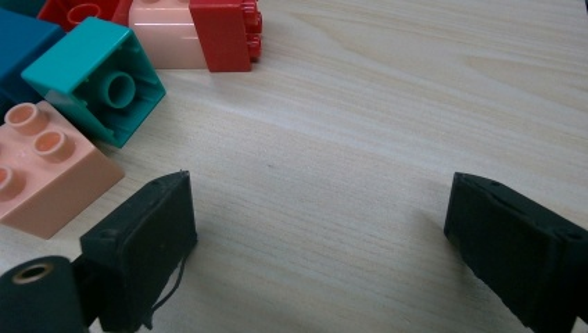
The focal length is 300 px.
Looking at this photo, what's the depth of the teal brick at (97,79) (cm)?
10.2

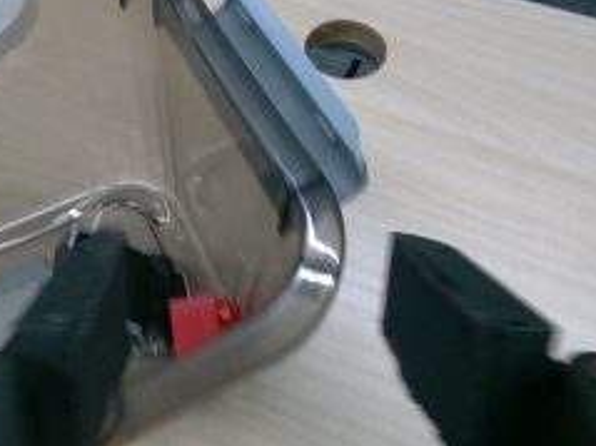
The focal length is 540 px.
Looking at this photo, what's the depth of the spot at (450,58) (cm)?
34.8

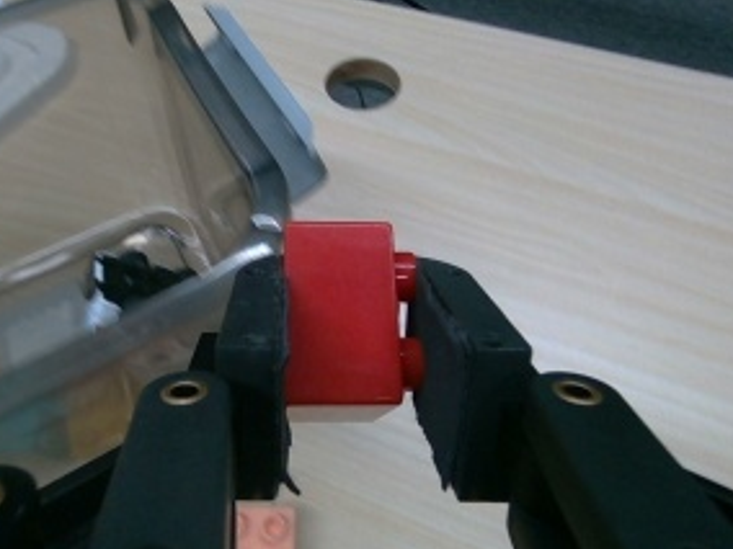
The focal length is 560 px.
Looking at this photo, what's the depth of the spot at (584,1) (cm)?
143.9

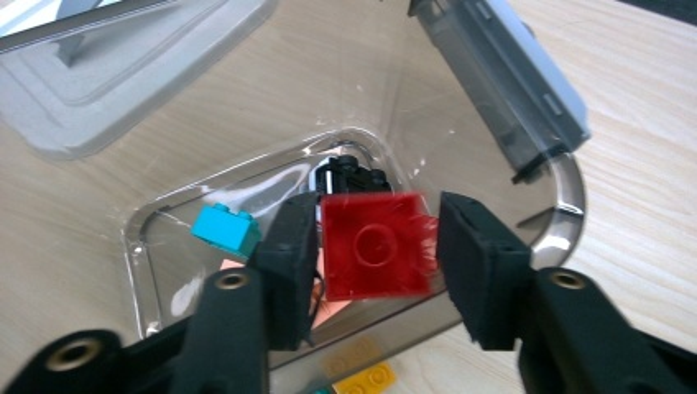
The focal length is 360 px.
Looking at this photo, what's the depth of the red square plastic brick at (373,247) (cm)?
9.6

